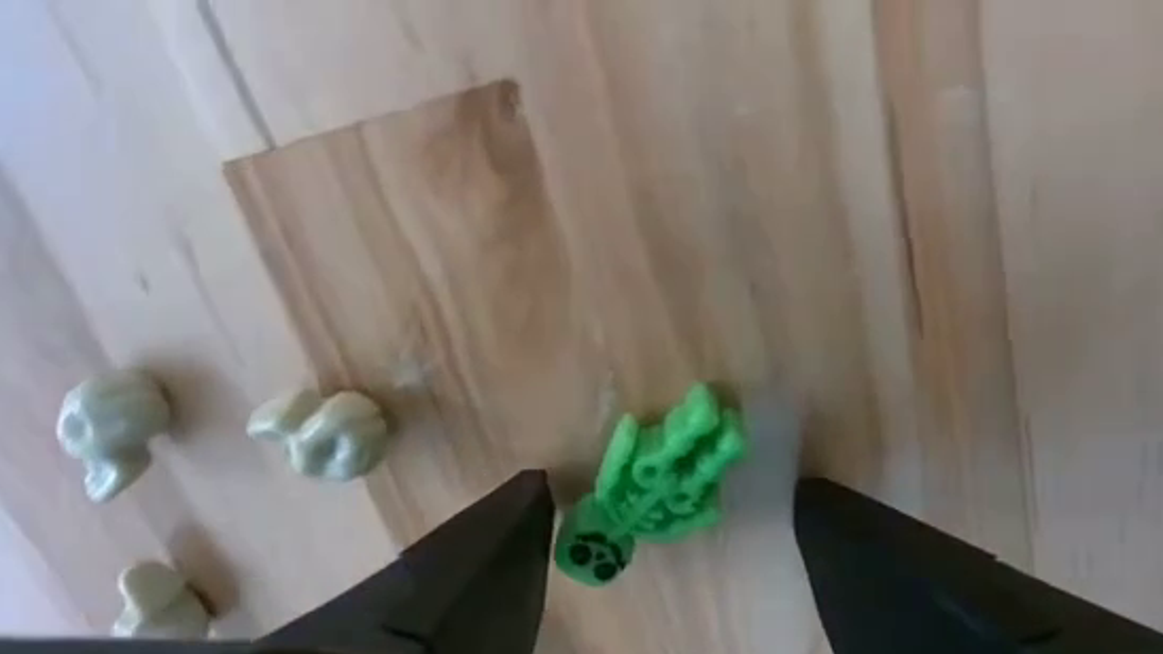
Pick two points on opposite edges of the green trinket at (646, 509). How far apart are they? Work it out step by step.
True span: about 3.6 cm
Edge pixels: (603, 585), (714, 389)
Span in the image = sqrt((714 - 603)^2 + (585 - 389)^2) = 225 px
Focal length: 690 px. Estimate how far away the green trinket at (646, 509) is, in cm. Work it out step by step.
Distance from the camera = focal length * true span / span in the image = 690 * 3.6 / 225 = 11.0 cm
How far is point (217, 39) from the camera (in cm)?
8.9
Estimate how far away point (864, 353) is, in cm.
9.9
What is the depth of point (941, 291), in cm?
9.5
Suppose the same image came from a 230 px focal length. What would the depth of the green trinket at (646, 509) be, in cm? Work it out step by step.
Distance from the camera = focal length * true span / span in the image = 230 * 3.6 / 225 = 3.7 cm
